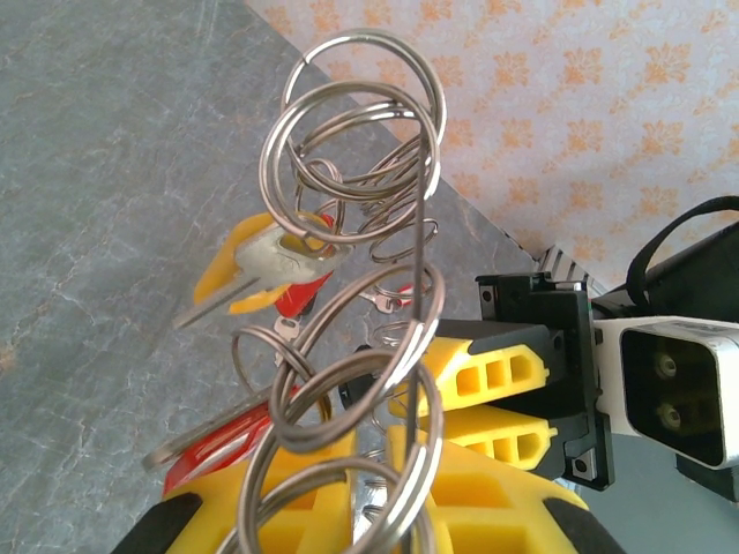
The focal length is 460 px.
<question>camera to the point at column 635, row 324 distance pls
(a) 0.19 metres
(b) 0.38 metres</question>
<answer>a</answer>
<question>camera to the point at column 616, row 117 distance pls
(a) 0.29 metres
(b) 1.29 metres
(c) 2.74 metres
(d) 0.61 metres</question>
<answer>d</answer>
<question>camera to the point at column 605, row 387 distance pls
(a) 0.12 metres
(b) 0.20 metres</question>
<answer>b</answer>
<question>camera to the point at column 377, row 449 distance pls
(a) 0.08 metres
(b) 0.30 metres
(c) 0.15 metres</question>
<answer>a</answer>
<question>camera to the point at column 299, row 478 distance pls
(a) 0.18 metres
(b) 0.07 metres
(c) 0.11 metres</question>
<answer>b</answer>
<question>camera to the point at column 477, row 356 distance pls
(a) 0.18 metres
(b) 0.08 metres
(c) 0.12 metres</question>
<answer>a</answer>
<question>i need the depth for the point at column 430, row 21
(a) 1.43 metres
(b) 0.65 metres</question>
<answer>b</answer>
<question>How far would I have to move to get from the point at column 605, row 387 to the point at column 377, row 449 in a straight line?
(a) 0.16 metres
(b) 0.77 metres
(c) 0.35 metres</question>
<answer>a</answer>
